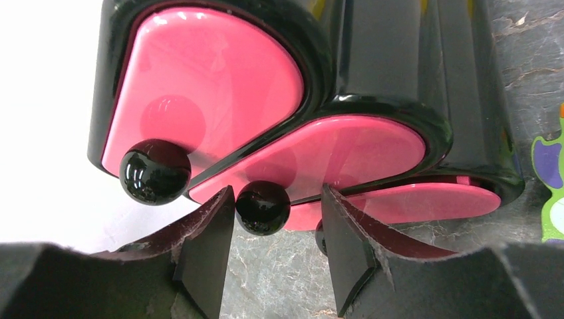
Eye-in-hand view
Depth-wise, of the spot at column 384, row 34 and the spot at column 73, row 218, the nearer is the spot at column 384, row 34.
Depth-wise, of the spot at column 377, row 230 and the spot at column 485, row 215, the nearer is the spot at column 377, row 230.
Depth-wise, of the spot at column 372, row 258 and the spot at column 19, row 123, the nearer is the spot at column 372, row 258.
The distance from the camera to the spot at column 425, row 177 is 5 in.
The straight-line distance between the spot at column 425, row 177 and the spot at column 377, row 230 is 2 in.
